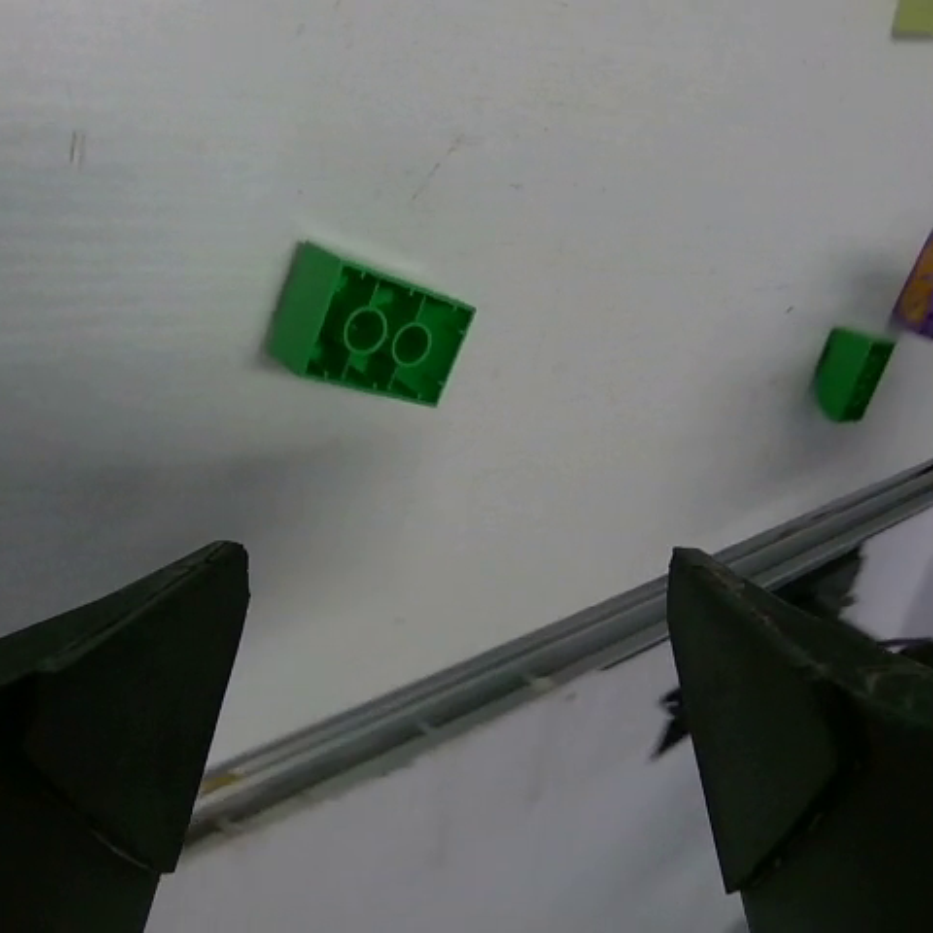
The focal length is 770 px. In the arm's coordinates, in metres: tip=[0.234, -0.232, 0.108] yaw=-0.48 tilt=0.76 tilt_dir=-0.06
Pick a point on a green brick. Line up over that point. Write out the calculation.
Green brick: pixel (360, 329)
Where the gripper would land: (241, 389)
Error right in the image ≈ 0.030 m
Error up in the image ≈ 0.014 m
Image right, in the arm's axes = (cos(yaw), sin(yaw)) = (cos(-0.48), sin(-0.48)) = (0.887, -0.462)
Image up, in the arm's axes = (-sin(yaw), cos(yaw)) = (0.462, 0.887)
Move = error right × image right + error up × image up = 0.030 × (0.887, -0.462) + 0.014 × (0.462, 0.887) = (0.033, -0.001) m
New position = tip + move = (0.234, -0.232) + (0.033, -0.001) = (0.267, -0.233) m
Length of the move = √(0.033² + (-0.001)²) = 0.033 m
Already lined up (within 0.02 m)? 0.033 ≥ 0.02, so no
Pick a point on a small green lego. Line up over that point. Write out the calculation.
Small green lego: pixel (852, 364)
Where the gripper would land: (241, 389)
Error right in the image ≈ 0.314 m
Error up in the image ≈ -0.080 m (measured parallel to the ground, though from here the point appears above the landing spot)
Image right, in the arm's axes = (cos(yaw), sin(yaw)) = (cos(-0.48), sin(-0.48)) = (0.887, -0.462)
Image up, in the arm's axes = (-sin(yaw), cos(yaw)) = (0.462, 0.887)
Move = error right × image right + error up × image up = 0.314 × (0.887, -0.462) + (-0.080) × (0.462, 0.887) = (0.242, -0.216) m
New position = tip + move = (0.234, -0.232) + (0.242, -0.216) = (0.476, -0.448) m
Length of the move = √(0.242² + (-0.216)²) = 0.324 m
Already lined up (within 0.02 m)? 0.324 ≥ 0.02, so no
